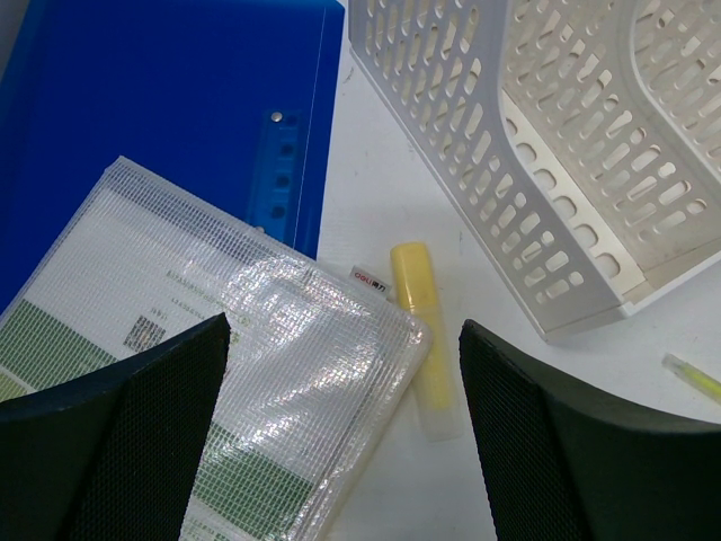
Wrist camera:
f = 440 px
Sorting the blue folder at pixel <208, 90> and the yellow highlighter at pixel <436, 397> by pixel x in descending order, which comes first, the yellow highlighter at pixel <436, 397> or the blue folder at pixel <208, 90>?
Answer: the yellow highlighter
If the yellow highlighter at pixel <436, 397> drifted to the right in the image and the blue folder at pixel <208, 90> didn't move, would the two get closer horizontally?
Answer: no
In standard image coordinates, where y grows downward, which of the blue folder at pixel <208, 90> or the yellow highlighter at pixel <436, 397> has the larger y value?
Answer: the yellow highlighter
